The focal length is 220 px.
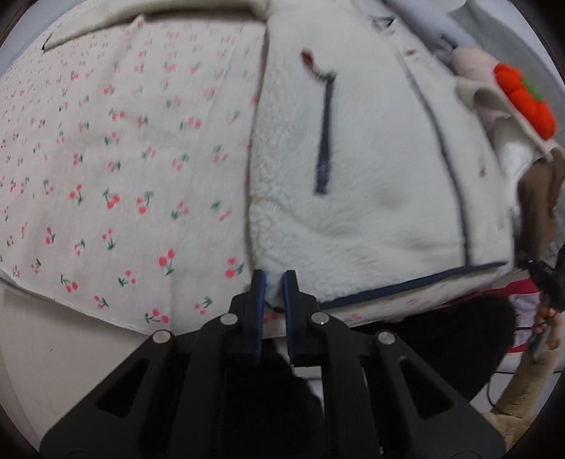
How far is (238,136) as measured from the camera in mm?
157

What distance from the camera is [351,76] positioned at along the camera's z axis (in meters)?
0.209

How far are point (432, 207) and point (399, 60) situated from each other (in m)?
0.308

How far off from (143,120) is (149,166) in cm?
4.8

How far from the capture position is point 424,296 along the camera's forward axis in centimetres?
15.8

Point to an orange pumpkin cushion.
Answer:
(522, 99)

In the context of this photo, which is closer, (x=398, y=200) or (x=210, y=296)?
(x=210, y=296)

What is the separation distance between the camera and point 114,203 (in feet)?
0.417

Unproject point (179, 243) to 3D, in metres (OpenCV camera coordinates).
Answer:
(-0.062, 0.011, 0.134)

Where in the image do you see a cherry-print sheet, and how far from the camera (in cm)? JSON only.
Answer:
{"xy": [117, 169], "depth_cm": 13.2}

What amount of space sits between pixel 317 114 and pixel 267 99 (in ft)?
0.154

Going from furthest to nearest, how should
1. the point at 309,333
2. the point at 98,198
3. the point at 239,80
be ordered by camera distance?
the point at 239,80 → the point at 98,198 → the point at 309,333

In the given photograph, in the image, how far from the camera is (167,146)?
14.5 cm

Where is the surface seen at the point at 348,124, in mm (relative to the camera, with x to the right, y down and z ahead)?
(70, -96, 182)

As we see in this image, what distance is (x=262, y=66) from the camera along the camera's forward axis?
0.593ft

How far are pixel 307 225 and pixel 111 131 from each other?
18.2 cm

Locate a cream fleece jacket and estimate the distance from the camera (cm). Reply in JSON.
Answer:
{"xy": [371, 169], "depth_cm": 17.4}

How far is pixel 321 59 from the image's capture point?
0.671 ft

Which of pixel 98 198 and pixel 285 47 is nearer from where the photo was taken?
pixel 98 198

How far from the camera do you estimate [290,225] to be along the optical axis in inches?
5.52
